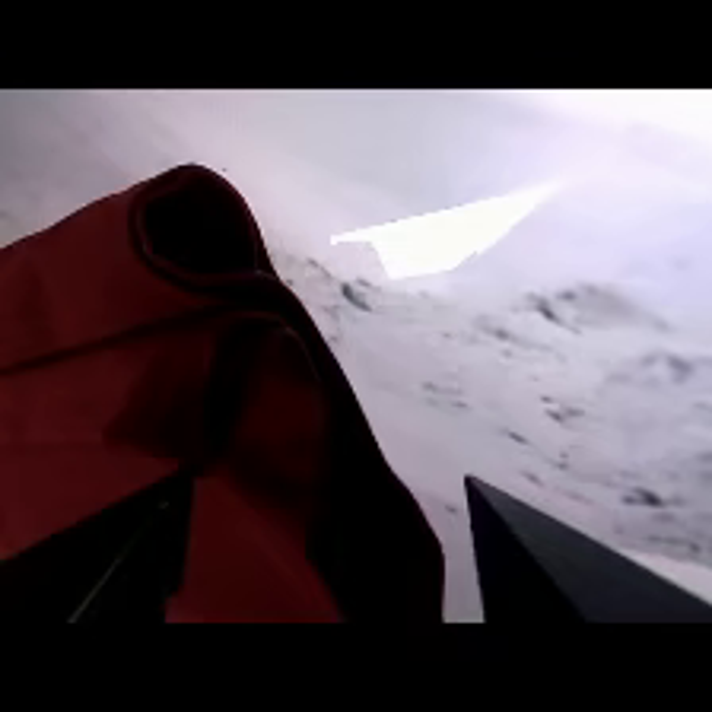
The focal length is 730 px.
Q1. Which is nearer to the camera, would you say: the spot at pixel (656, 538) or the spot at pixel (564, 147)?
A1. Looking at the spot at pixel (656, 538) and the spot at pixel (564, 147), the camera sits closer to the spot at pixel (564, 147).

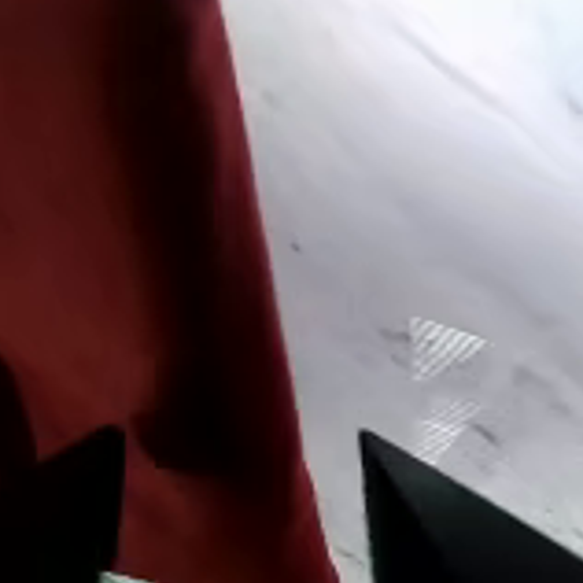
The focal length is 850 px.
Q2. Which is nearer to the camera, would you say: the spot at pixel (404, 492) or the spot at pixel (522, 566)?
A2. Looking at the spot at pixel (404, 492) and the spot at pixel (522, 566), the camera sits closer to the spot at pixel (522, 566).

